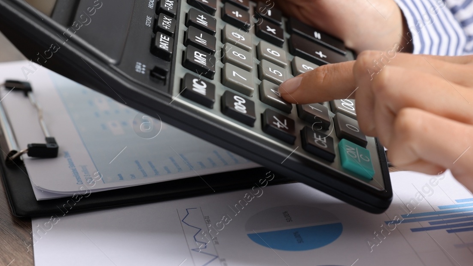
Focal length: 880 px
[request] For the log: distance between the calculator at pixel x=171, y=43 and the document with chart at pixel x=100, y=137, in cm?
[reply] 7.2 centimetres
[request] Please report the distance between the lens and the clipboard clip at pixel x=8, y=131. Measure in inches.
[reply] 17.3 inches
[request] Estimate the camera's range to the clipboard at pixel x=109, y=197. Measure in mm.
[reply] 389 millimetres
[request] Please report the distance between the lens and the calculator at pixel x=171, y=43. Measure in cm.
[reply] 39.5 centimetres
